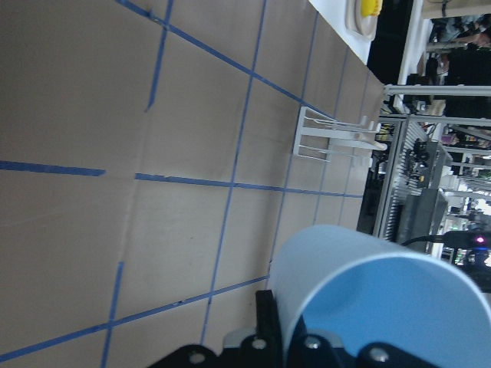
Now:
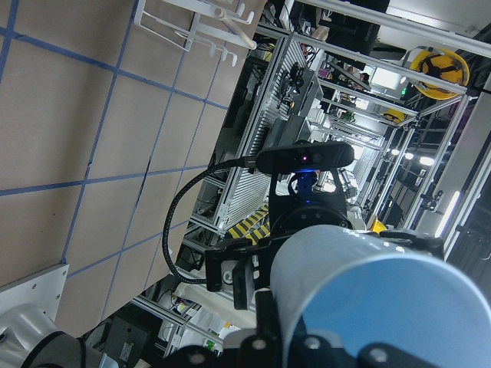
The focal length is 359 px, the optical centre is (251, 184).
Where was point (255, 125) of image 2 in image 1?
[387, 204]
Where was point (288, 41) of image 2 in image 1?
[406, 123]
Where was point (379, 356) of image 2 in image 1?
on the gripper
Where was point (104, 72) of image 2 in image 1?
[277, 193]
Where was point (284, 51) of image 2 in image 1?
[404, 133]
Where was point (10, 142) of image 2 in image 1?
[230, 253]
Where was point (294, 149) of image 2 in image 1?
moved
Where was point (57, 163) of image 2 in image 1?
[253, 264]
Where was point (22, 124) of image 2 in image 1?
[236, 240]
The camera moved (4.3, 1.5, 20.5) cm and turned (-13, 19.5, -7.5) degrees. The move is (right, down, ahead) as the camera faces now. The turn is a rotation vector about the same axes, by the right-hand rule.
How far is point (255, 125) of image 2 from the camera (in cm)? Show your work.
Match in image 1: (387, 204)
Lens distortion: small
Without the rotation = (387, 204) rotated by (13, -19.5, 7.5) degrees = (261, 132)
Disparity in y = 132 − 125 = 7 px, too small to triangulate
Estimated depth ≈ 204.8 cm
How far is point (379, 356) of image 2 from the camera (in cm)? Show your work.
Match in image 1: it moves with the camera, so can't triangulate
Estimated depth ≈ 9.9 cm
